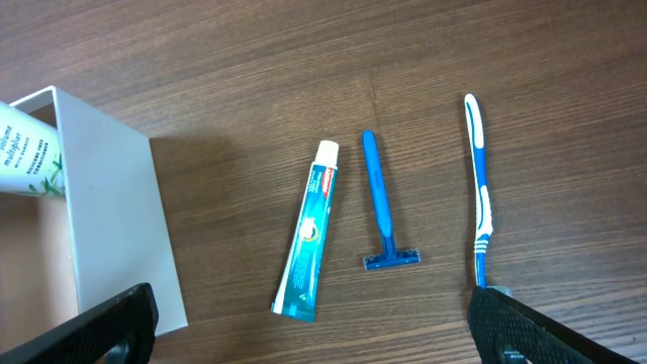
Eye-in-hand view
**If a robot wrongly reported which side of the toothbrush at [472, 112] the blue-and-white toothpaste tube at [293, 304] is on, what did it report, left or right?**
right

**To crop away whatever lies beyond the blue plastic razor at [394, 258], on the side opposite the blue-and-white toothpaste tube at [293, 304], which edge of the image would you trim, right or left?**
right

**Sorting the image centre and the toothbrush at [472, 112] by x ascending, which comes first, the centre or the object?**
the centre

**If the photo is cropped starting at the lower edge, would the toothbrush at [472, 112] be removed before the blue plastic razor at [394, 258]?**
no

